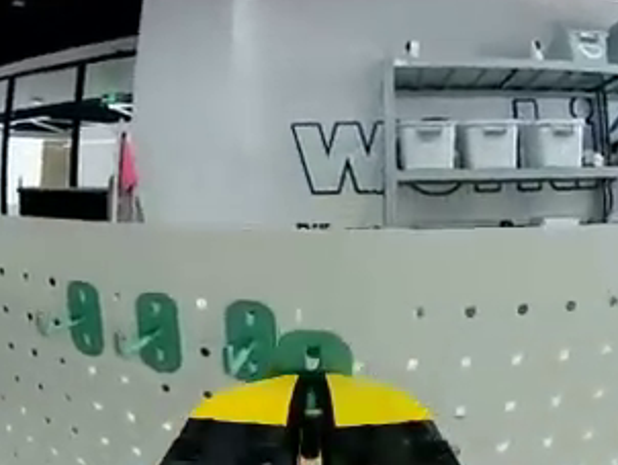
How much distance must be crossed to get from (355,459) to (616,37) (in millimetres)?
2962

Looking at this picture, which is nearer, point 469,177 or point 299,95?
point 469,177

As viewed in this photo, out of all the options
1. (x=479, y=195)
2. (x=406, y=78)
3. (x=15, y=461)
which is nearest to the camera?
(x=15, y=461)

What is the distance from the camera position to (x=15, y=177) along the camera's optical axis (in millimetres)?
3771

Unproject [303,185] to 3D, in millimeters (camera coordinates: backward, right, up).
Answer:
(-2661, -31, 289)

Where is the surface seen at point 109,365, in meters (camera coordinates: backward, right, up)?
(-0.224, -0.113, -0.080)

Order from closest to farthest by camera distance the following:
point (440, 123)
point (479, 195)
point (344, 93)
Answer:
1. point (440, 123)
2. point (479, 195)
3. point (344, 93)

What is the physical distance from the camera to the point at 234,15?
251.4cm

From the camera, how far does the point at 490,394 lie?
19.1cm

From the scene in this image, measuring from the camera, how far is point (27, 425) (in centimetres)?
24.5

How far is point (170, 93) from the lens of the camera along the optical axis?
8.493ft

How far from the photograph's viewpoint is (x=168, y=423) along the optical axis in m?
0.221

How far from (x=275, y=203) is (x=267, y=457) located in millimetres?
2639

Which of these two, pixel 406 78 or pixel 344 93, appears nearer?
pixel 406 78

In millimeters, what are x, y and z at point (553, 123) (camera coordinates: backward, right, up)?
(-1894, 1244, 511)

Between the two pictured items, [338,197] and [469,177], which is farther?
[338,197]

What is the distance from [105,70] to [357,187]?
260.5cm

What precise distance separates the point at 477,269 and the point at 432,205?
89.97 inches

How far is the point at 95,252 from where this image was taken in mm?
218

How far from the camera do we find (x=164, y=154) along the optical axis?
2.611 metres

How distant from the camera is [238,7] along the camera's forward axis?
2.549m

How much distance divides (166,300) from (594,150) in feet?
9.695

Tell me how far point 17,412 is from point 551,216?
2.616m
